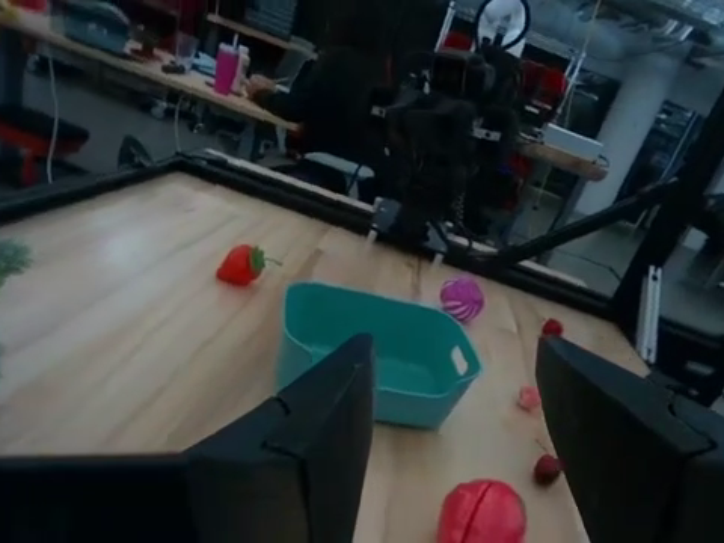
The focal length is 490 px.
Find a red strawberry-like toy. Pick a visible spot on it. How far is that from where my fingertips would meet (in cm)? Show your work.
Where the fingertips would meet: pixel (457, 361), depth: about 11.0 cm
Red strawberry-like toy: pixel (484, 510), depth: about 27.2 cm
Ahead = object depth - fingertip depth = 27.2 - 11.0 = 16.2 cm
Right of the fingertips: about 3.1 cm
Down from the fingertips: about 11.2 cm
Distance = sqrt(ahead^2 + right^2 + down^2) = sqrt(16.2^2 + 3.1^2 + 11.2^2) = 19.9 cm
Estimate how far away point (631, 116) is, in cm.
462.3
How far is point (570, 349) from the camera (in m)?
0.096
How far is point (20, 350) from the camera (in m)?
0.312
